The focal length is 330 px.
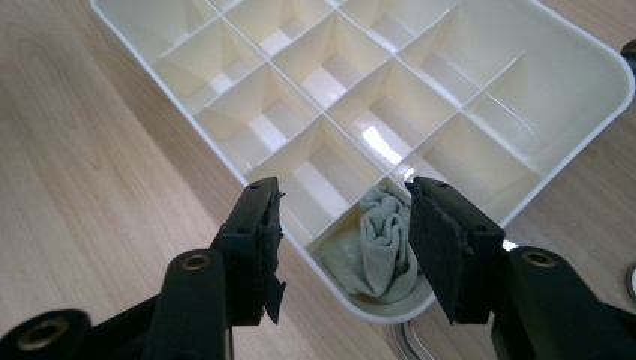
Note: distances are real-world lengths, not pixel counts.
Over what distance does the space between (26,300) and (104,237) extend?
0.068 meters

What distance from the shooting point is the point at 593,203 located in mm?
226

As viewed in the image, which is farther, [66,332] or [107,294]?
[107,294]

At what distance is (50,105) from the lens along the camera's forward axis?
290 millimetres

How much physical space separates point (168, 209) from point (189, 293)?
212 mm

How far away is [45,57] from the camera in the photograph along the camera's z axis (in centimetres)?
30.7

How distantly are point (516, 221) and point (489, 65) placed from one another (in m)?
0.117

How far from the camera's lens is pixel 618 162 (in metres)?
0.233

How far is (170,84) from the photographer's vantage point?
255 millimetres

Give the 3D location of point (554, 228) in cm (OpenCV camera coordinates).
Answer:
(16.3, 3.4, 22.3)

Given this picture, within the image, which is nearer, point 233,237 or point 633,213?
point 233,237

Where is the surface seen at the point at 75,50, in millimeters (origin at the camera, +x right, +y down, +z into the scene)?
(-230, -123, 307)

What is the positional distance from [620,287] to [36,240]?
41.6 cm

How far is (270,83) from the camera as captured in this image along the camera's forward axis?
0.245 meters

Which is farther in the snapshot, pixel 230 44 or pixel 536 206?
pixel 230 44

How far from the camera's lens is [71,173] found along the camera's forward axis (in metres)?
0.267

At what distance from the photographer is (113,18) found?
22.7 centimetres

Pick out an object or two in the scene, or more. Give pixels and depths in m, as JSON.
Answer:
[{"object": "grey-green cloth", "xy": [383, 245], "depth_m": 0.178}]
